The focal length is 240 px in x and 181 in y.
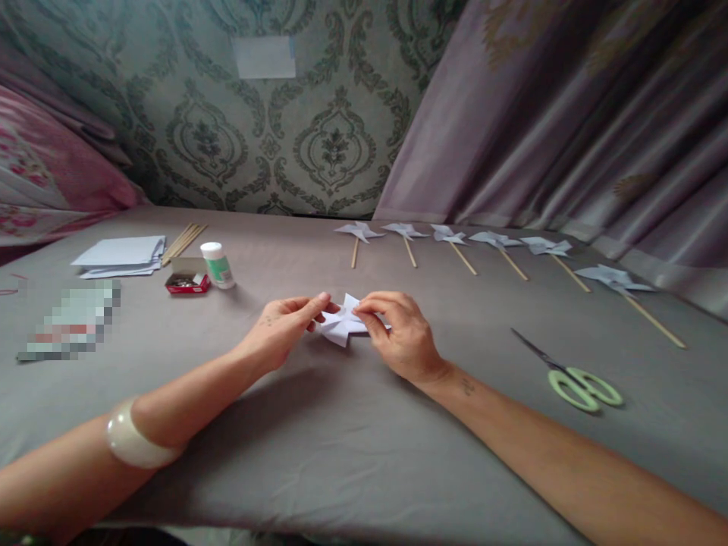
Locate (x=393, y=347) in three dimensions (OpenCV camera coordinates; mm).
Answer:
(29, 101, 252)

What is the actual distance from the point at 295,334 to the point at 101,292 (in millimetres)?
338

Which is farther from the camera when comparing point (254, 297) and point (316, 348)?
point (254, 297)

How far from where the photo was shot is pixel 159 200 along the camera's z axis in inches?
29.14

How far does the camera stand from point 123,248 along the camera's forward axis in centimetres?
38.8

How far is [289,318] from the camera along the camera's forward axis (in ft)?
0.76

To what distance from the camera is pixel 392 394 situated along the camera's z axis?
26.4 centimetres

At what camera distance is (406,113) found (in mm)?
618

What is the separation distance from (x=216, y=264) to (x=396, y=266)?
331 mm

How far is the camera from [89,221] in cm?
48.7

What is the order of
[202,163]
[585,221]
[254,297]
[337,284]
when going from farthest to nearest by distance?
1. [585,221]
2. [202,163]
3. [337,284]
4. [254,297]

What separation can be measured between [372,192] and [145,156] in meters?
0.68

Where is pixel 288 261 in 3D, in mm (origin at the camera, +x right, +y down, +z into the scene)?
(-151, -31, 467)

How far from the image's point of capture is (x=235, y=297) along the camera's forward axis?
356 mm

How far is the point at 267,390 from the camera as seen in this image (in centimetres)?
23.7

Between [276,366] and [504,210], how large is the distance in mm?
784

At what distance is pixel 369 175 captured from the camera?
72.6cm

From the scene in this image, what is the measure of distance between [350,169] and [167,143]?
1.696ft

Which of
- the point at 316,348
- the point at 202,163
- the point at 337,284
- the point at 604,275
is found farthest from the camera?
the point at 202,163

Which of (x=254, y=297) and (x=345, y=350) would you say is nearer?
(x=345, y=350)

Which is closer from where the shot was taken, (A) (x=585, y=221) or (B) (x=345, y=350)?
(B) (x=345, y=350)

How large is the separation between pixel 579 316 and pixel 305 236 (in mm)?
534

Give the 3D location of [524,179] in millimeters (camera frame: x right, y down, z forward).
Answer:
(379, -299, 681)
